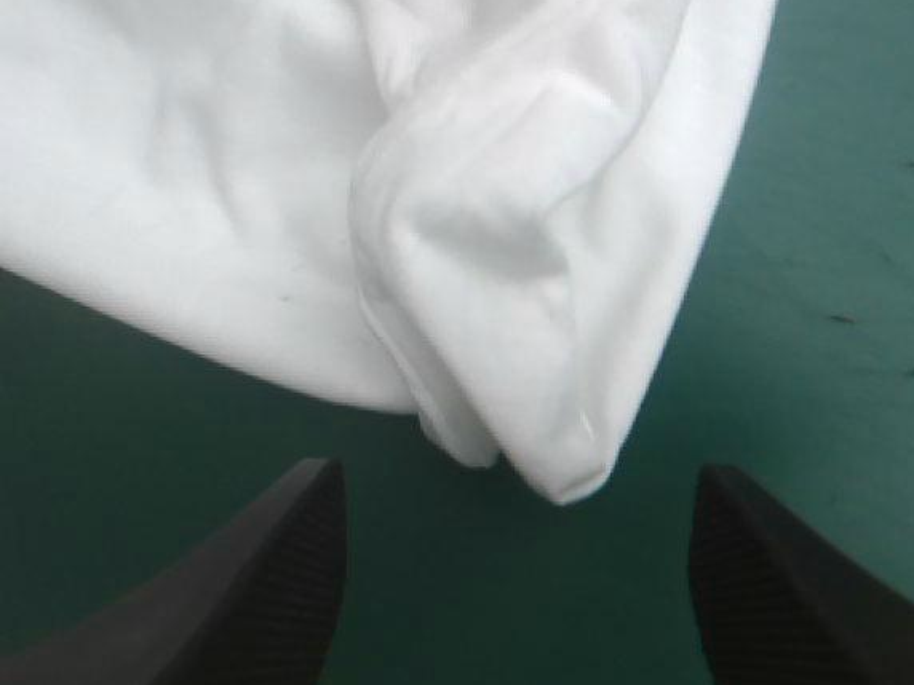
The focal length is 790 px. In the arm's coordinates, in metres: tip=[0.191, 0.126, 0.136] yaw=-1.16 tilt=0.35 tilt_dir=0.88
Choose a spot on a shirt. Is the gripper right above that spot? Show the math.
Shirt: at (545, 364)
Spot straight below the gripper: (542, 469)
Gap right in the picture ~ 0.001 m
Gap up in the picture ~ 0.020 m
Picture right, in the arm's axes = (cos(yaw), sin(yaw)) = (cos(-1.16), sin(-1.16)) = (0.399, -0.917)
Picture up, in the arm's axes = (-sin(yaw), cos(yaw)) = (0.917, 0.399)
Move = gap right * picture right + gap up * picture up = 0.001 * (0.399, -0.917) + 0.020 * (0.917, 0.399) = (0.019, 0.007) m
New position = tip + move = (0.191, 0.126) + (0.019, 0.007) = (0.210, 0.133) m
Distance to move = sqrt(0.019**2 + 0.007**2) = 0.02025 m
Lined up (within 0.02 m)? 0.02025 >= 0.02, so no
